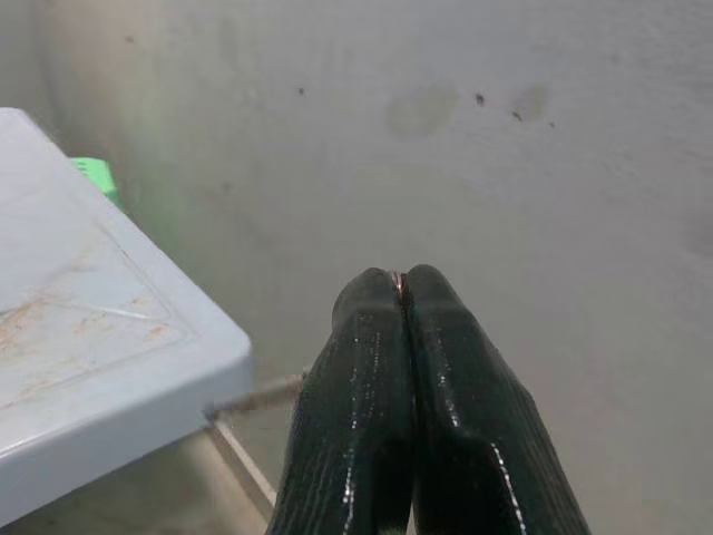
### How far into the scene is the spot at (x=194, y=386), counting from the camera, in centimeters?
23.7 centimeters.

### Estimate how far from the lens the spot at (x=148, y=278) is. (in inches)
12.8 inches.

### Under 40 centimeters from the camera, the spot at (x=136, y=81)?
No.

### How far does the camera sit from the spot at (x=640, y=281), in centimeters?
29.4 centimeters.

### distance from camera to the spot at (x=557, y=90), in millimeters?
301 millimeters.

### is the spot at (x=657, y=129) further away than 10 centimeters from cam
Yes.

